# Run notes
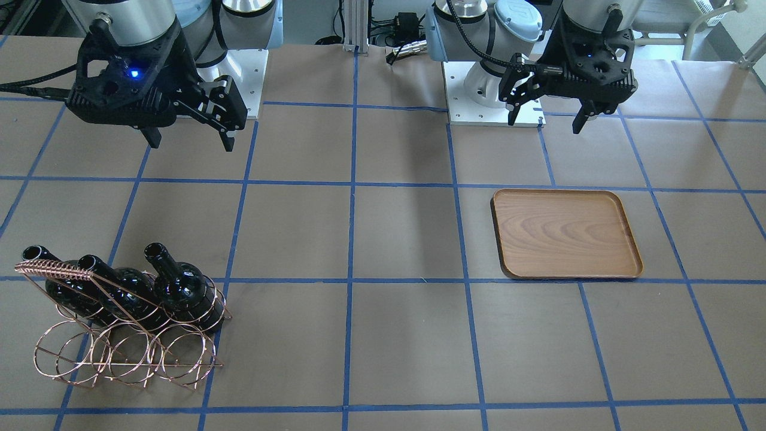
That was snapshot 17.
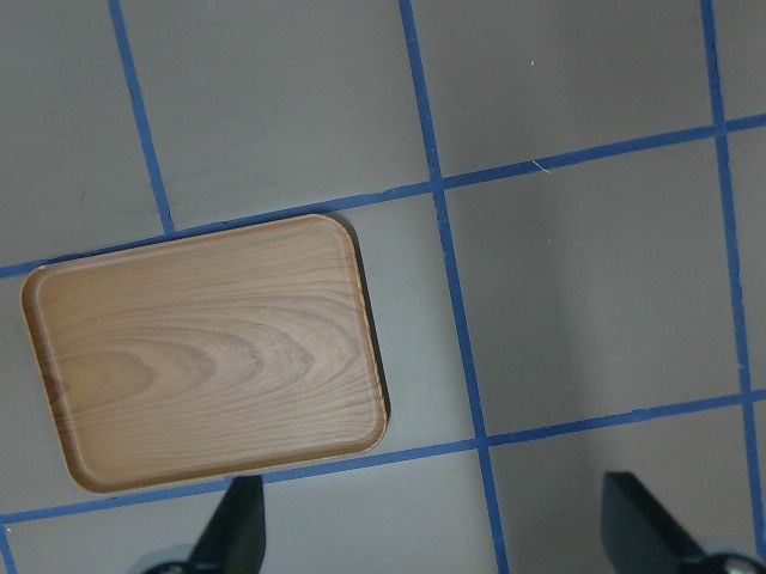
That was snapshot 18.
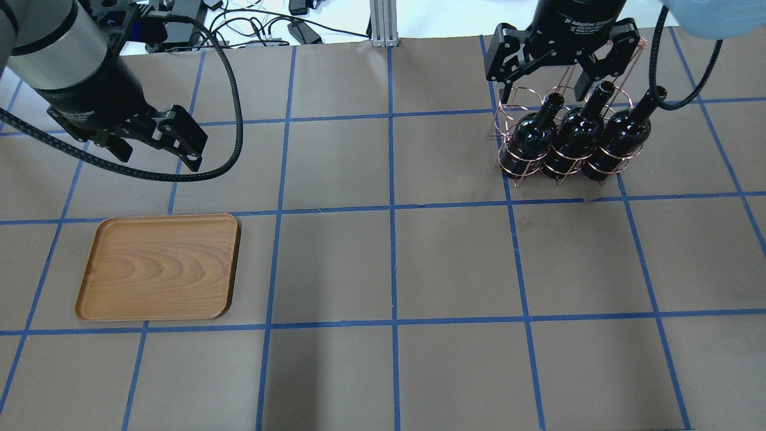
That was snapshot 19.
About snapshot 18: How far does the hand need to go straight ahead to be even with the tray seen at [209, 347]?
35.1 centimetres.

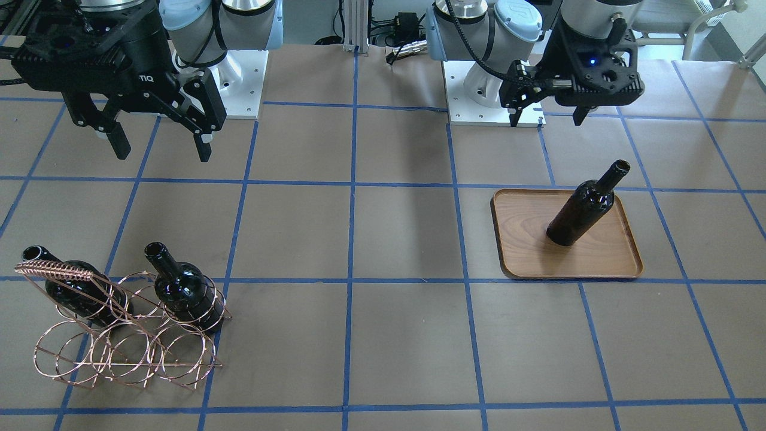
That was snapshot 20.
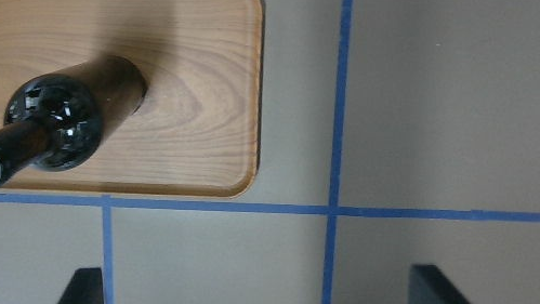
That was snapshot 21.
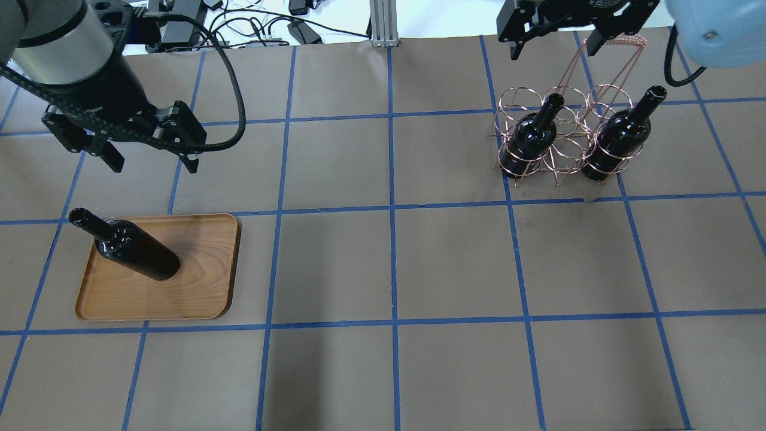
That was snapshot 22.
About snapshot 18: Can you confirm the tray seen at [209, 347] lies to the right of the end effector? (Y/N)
N

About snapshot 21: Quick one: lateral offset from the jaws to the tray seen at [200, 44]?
It's 2.8 centimetres left.

